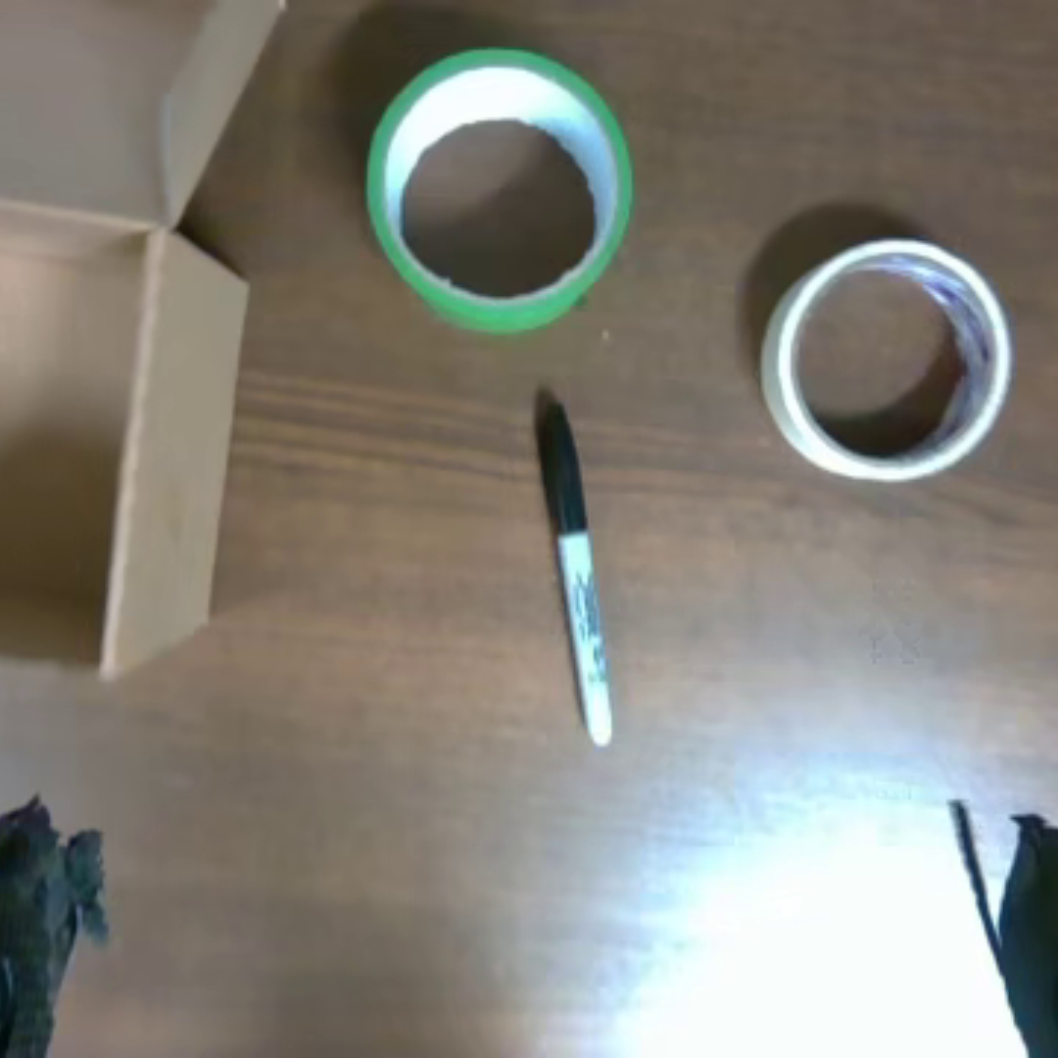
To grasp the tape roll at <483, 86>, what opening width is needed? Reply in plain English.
From the image, the width of the tape roll at <483, 86> is estimated at 0.089 m.
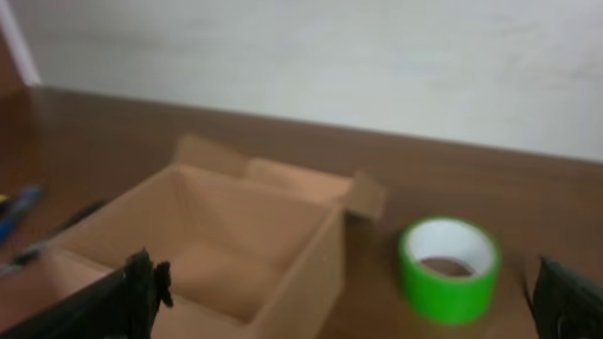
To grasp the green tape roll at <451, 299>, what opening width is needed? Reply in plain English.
From the image, the width of the green tape roll at <451, 299> is estimated at 0.083 m.
